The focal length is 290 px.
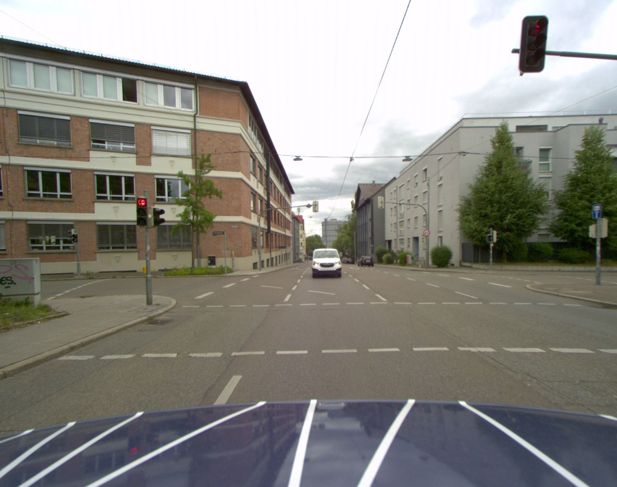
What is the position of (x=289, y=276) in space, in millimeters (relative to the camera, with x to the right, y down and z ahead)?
(-1274, 2305, 20132)

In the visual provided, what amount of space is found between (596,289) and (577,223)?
542 inches

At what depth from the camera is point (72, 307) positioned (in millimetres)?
9464

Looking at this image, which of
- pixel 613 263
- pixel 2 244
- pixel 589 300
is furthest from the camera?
pixel 613 263

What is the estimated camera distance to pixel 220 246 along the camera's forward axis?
955 inches

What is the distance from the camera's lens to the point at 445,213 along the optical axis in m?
29.4

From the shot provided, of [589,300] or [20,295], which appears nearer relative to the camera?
[20,295]

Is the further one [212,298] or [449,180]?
[449,180]

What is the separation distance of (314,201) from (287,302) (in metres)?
16.0

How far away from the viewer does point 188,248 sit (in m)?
23.5

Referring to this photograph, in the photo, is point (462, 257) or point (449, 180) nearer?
point (462, 257)

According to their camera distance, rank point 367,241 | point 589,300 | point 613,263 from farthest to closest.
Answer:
point 367,241 > point 613,263 > point 589,300

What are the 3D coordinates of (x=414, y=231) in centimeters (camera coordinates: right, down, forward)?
(1440, -158, 3901)

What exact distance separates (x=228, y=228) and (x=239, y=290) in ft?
41.4

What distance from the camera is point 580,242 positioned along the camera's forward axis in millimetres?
22353

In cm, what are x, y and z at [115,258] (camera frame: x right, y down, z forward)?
(-1429, 114, 2176)

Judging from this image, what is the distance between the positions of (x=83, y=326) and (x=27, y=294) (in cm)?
272

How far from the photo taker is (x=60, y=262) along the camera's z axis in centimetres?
2072

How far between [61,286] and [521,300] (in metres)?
20.5

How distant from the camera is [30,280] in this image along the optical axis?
7.98m

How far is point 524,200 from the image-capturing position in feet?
70.0

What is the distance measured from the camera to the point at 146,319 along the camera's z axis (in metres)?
7.45

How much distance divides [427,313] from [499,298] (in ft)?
14.4
